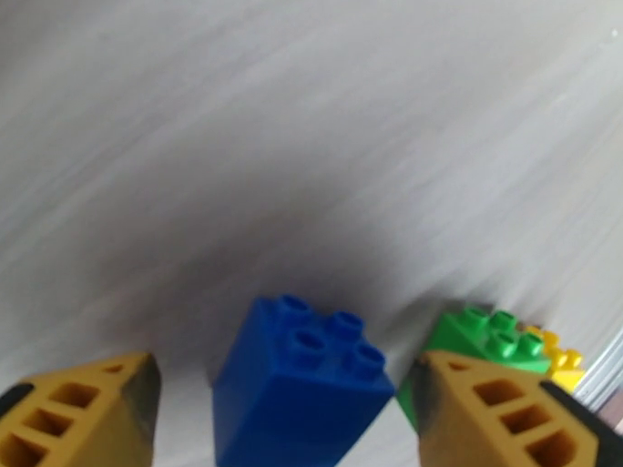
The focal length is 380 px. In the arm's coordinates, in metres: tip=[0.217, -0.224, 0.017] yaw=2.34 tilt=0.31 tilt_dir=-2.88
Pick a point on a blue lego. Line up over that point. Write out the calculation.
Blue lego: at (301, 385)
Going straight down, the gripper lands at: (286, 378)
Error right in the picture ≈ 0.000 m
Error up in the picture ≈ 0.013 m
Picture right, in the arm's axes = (cos(yaw), sin(yaw)) = (cos(2.34), sin(2.34)) = (-0.696, 0.718)
Picture up, in the arm's axes = (-sin(yaw), cos(yaw)) = (-0.718, -0.696)
Move = error right · picture right + error up · picture up = 0.000 · (-0.696, 0.718) + 0.013 · (-0.718, -0.696) = (-0.009, -0.009) m
New position = tip + move = (0.217, -0.224) + (-0.009, -0.009) = (0.208, -0.233) m
Length of the move = √((-0.009)² + (-0.009)²) = 0.013 m
Lined up to begin with (within 0.02 m)? 0.013 < 0.02, so yes
